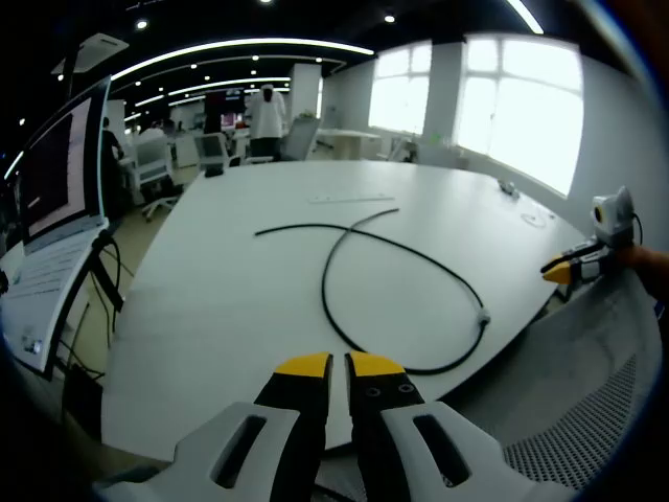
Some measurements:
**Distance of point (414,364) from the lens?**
The camera is 22.5 cm from point (414,364).

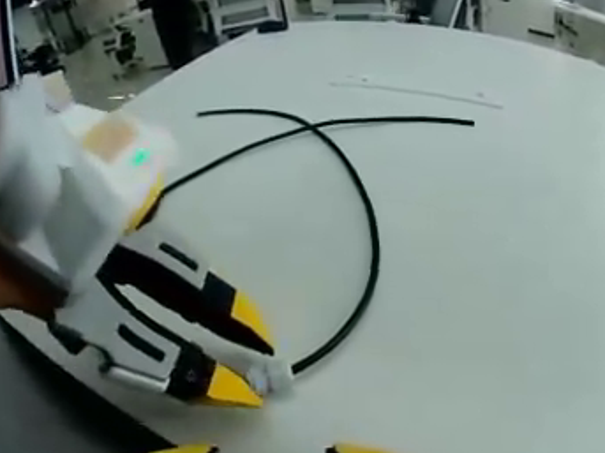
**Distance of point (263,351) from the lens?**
The camera is 22.6 cm from point (263,351).

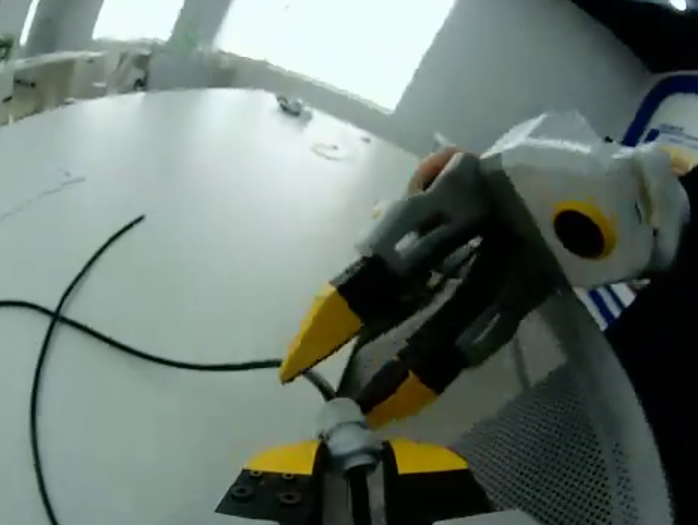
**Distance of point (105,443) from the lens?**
The camera is 16.8 cm from point (105,443).

